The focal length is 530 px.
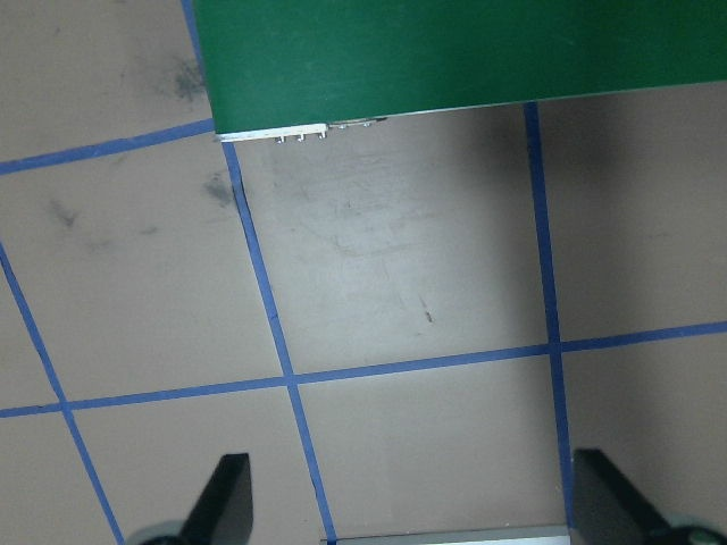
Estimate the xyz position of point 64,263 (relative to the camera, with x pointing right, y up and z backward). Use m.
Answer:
(-0.279, 0.007, -0.482)

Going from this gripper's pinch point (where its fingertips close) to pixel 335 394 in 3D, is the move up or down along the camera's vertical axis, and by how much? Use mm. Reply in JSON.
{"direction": "down", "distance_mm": 57}

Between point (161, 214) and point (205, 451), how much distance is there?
9.58 inches

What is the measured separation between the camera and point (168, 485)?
549 mm

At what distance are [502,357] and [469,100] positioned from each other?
0.23 m

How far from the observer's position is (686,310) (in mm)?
432

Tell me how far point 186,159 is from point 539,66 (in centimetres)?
28.3

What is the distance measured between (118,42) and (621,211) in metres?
0.42

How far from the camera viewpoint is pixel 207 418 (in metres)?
0.52

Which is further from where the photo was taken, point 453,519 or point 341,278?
point 453,519

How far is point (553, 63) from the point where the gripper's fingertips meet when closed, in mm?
266

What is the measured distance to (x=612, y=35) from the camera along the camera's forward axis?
314 millimetres

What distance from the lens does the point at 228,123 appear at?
1.153 feet

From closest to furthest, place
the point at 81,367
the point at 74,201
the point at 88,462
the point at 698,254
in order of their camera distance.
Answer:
the point at 698,254
the point at 74,201
the point at 81,367
the point at 88,462

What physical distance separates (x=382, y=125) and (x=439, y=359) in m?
0.21

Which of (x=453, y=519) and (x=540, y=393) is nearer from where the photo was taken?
(x=540, y=393)

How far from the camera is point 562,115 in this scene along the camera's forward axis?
1.298 ft

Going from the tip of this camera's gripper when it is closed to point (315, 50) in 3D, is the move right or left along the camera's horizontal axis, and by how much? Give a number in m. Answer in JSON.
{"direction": "left", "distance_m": 0.046}

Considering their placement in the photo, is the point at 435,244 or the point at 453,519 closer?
the point at 435,244

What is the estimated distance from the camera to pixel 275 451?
1.706 feet

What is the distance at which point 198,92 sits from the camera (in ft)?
1.38

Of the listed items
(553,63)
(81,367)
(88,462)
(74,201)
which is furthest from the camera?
(88,462)

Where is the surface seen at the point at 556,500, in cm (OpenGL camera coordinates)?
(17.9, -21.9, -50.1)

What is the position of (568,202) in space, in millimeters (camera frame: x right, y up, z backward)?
(158, 55, -415)

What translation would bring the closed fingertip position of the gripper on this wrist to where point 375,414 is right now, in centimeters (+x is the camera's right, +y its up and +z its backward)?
(-0.5, -7.6, -33.4)

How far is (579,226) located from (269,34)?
27.3cm

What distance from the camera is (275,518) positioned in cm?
54.6
